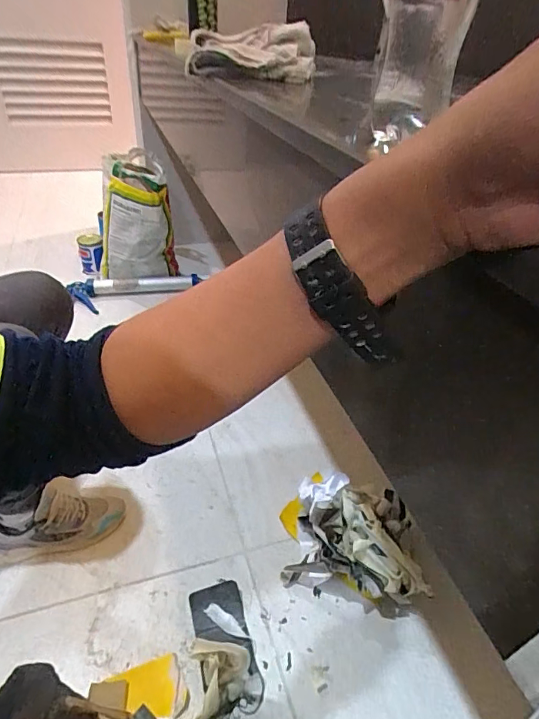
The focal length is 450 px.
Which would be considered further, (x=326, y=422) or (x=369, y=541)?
(x=326, y=422)

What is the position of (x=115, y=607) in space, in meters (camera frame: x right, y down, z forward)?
(-0.286, 0.459, 0.824)

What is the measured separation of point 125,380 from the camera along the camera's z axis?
0.266 meters

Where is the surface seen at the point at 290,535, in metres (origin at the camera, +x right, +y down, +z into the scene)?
(0.046, 0.376, 0.951)

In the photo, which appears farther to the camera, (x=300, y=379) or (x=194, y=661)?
(x=300, y=379)

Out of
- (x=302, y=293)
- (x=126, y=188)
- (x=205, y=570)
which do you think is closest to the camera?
(x=302, y=293)

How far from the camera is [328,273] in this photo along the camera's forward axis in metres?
0.207

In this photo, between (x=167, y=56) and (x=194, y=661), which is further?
(x=167, y=56)

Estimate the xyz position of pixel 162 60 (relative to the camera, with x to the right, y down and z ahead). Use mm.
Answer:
(-454, -1270, 1895)

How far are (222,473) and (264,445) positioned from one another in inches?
5.40

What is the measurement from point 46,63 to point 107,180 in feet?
4.280

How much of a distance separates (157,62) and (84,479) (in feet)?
5.889

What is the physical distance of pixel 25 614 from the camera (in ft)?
2.654

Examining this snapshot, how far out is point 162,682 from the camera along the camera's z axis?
2.398 feet

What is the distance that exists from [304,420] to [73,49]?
2.216m

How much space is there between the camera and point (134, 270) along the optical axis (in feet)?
5.320

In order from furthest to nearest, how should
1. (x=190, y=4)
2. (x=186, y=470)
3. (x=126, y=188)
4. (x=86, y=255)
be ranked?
(x=86, y=255)
(x=126, y=188)
(x=190, y=4)
(x=186, y=470)

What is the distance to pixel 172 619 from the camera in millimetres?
811

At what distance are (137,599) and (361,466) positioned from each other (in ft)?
2.111

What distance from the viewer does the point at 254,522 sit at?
0.980 meters

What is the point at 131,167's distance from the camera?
4.814ft

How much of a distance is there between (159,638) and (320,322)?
78.9cm

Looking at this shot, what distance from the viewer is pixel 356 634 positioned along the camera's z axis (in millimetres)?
812
